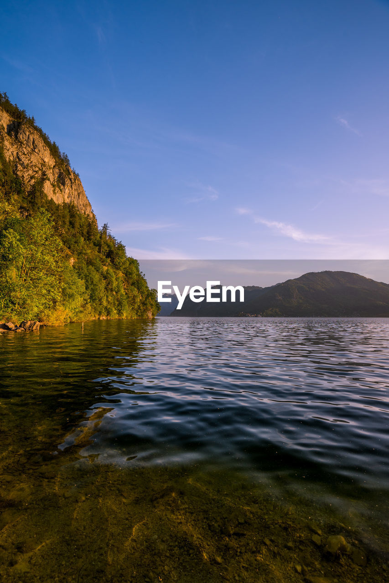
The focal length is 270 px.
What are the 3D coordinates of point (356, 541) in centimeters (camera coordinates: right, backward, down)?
(212, -358, 327)

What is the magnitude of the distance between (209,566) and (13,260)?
39.3 m

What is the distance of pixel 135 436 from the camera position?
675cm

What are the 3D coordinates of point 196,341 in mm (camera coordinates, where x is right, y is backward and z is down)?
(270, -32406, 5906)

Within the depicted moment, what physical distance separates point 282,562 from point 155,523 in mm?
1680

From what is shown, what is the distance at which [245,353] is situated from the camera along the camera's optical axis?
863 inches

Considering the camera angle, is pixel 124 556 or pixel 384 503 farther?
pixel 384 503

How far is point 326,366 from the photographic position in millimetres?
16891

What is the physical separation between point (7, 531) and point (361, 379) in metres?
14.8

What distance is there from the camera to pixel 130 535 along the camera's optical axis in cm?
359

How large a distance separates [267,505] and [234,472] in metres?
1.05

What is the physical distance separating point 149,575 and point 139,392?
8009 millimetres

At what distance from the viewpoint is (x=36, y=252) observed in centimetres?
3706

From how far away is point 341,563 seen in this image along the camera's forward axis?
3.25 meters

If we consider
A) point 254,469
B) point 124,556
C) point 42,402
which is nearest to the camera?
point 124,556

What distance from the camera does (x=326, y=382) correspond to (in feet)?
42.4

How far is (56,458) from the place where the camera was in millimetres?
5582

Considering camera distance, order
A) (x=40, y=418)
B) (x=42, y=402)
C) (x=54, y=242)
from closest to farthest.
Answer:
1. (x=40, y=418)
2. (x=42, y=402)
3. (x=54, y=242)

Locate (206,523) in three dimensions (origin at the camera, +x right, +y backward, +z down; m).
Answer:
(0.17, -3.87, 3.28)

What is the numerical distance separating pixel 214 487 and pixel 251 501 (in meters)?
0.68

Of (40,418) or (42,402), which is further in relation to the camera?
(42,402)

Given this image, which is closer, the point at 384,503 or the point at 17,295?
the point at 384,503

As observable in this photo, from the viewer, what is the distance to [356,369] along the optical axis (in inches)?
641
